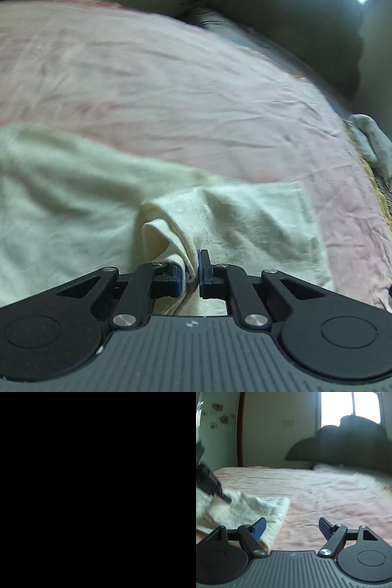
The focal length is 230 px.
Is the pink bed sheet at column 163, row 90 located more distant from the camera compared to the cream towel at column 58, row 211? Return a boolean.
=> True
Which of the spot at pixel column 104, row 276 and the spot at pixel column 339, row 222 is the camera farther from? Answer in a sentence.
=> Comparing how far the spot at pixel column 104, row 276 and the spot at pixel column 339, row 222 are from the camera, the farther is the spot at pixel column 339, row 222.
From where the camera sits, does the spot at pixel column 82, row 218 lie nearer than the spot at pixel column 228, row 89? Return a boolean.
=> True
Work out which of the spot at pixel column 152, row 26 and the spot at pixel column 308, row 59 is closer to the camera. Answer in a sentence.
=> Of the spot at pixel column 152, row 26 and the spot at pixel column 308, row 59, the camera is closer to the spot at pixel column 152, row 26.
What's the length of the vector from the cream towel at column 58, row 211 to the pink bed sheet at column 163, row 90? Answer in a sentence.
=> In the real scene, the cream towel at column 58, row 211 and the pink bed sheet at column 163, row 90 are separated by 8 inches, point to point.
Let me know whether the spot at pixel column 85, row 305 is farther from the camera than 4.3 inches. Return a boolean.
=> False
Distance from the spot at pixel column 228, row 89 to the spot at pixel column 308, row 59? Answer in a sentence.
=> The Euclidean distance from the spot at pixel column 308, row 59 to the spot at pixel column 228, row 89 measures 53 inches.
